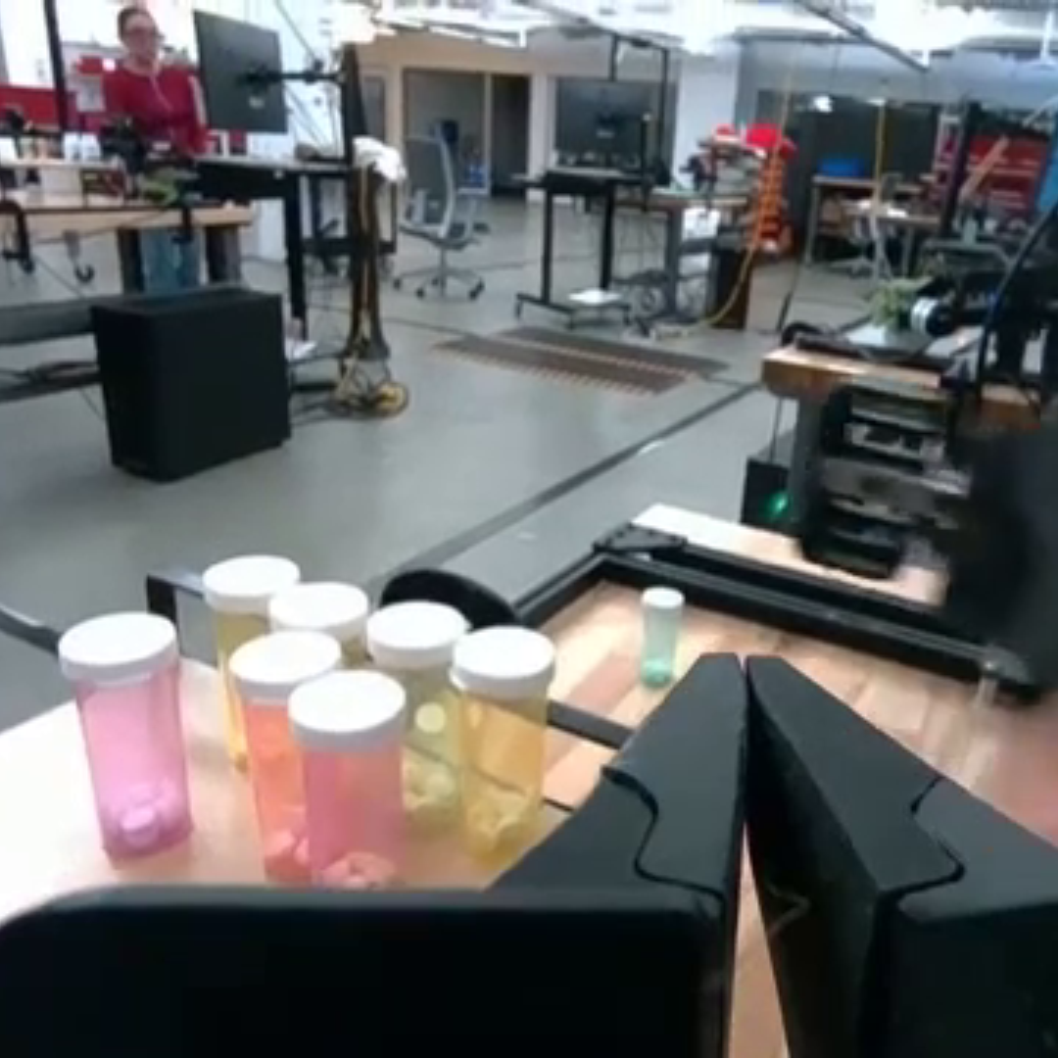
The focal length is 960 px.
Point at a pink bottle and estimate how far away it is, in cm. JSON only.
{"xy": [119, 656], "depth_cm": 23.9}
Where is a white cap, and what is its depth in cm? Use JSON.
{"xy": [348, 706], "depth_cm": 22.6}
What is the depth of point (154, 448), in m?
3.06
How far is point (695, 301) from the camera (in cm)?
568.1
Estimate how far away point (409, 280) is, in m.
5.93
